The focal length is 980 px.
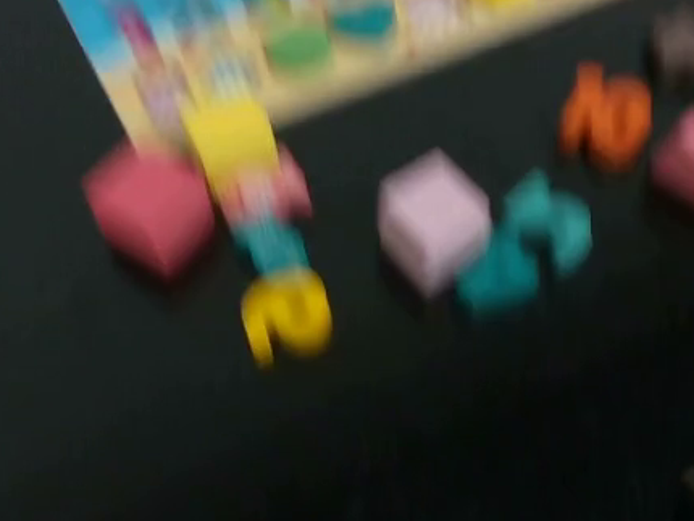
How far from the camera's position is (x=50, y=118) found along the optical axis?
51.9cm

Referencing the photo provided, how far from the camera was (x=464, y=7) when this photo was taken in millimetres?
554

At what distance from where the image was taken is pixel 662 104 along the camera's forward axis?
0.508 m

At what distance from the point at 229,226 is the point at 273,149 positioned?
1.70 inches

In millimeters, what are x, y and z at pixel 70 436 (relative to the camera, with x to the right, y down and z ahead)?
(-116, 74, 416)

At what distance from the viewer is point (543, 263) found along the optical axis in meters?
0.454

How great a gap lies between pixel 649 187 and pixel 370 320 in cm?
15.6

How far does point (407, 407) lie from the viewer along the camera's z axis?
41.8cm

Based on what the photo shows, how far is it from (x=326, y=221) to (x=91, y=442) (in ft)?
0.486

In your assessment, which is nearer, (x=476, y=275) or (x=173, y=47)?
(x=476, y=275)

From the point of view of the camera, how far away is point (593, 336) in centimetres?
43.4

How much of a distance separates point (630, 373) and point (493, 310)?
0.065 meters

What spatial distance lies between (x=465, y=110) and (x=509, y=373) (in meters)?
0.153

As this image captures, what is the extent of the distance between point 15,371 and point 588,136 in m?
0.293

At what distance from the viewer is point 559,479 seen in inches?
15.68

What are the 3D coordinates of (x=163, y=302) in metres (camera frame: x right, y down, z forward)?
(-0.084, 0.019, 0.453)

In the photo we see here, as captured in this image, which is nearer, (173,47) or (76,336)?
(76,336)

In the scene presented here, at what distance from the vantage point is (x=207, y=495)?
1.311 ft

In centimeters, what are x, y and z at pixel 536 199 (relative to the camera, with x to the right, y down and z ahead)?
(8.8, -2.9, 45.7)

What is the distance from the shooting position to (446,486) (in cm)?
39.8

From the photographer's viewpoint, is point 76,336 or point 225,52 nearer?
point 76,336
